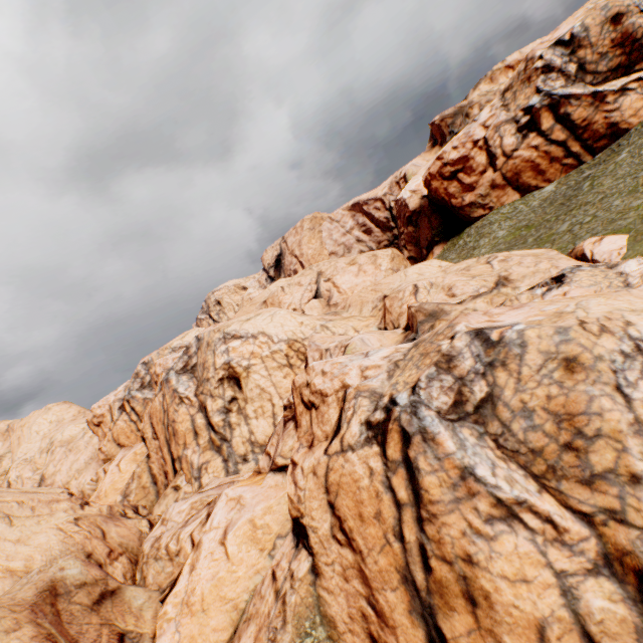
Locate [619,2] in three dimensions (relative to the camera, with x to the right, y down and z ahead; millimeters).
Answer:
(29650, -31750, 32000)

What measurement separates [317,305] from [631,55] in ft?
136

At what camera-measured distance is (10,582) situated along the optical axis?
12.9 meters

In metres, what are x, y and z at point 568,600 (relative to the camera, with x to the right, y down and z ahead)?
(4.59, 5.19, 5.98)

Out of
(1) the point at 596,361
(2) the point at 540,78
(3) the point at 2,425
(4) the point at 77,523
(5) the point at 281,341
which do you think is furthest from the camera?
(3) the point at 2,425

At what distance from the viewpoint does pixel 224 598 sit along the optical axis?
12625mm

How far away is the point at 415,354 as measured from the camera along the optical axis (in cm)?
1084

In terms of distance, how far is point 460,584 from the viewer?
700cm

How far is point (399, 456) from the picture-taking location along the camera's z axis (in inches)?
341

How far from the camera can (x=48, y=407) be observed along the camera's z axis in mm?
53656

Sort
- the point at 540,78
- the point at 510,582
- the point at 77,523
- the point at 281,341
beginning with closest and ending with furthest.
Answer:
1. the point at 510,582
2. the point at 77,523
3. the point at 281,341
4. the point at 540,78

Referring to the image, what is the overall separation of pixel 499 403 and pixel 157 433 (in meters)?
33.6

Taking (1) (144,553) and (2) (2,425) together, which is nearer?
(1) (144,553)

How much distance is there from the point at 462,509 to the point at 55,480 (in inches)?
2126

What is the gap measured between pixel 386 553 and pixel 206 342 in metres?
25.2

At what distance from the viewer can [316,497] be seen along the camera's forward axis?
425 inches

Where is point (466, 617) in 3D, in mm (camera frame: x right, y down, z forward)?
(3094, 6306, 6852)

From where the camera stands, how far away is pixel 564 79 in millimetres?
35062

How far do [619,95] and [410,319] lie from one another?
34313mm

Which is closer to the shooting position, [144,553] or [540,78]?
[144,553]

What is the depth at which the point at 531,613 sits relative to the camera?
20.2 ft

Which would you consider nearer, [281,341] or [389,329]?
[389,329]

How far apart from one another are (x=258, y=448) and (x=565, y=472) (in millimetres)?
22621
